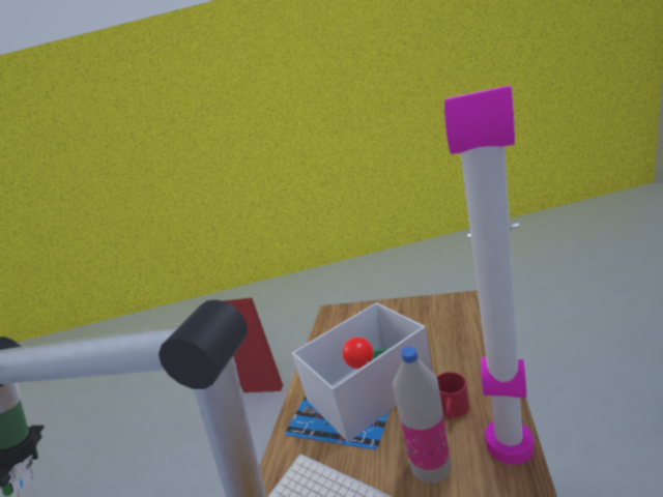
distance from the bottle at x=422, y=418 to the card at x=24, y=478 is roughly 734 millimeters
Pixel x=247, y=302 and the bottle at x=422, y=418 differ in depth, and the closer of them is the bottle at x=422, y=418.
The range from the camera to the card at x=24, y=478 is 730 millimeters.
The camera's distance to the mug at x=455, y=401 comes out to 968 millimeters.
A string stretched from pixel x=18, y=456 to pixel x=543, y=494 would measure 946 millimeters.
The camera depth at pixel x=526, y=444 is 845 millimeters.
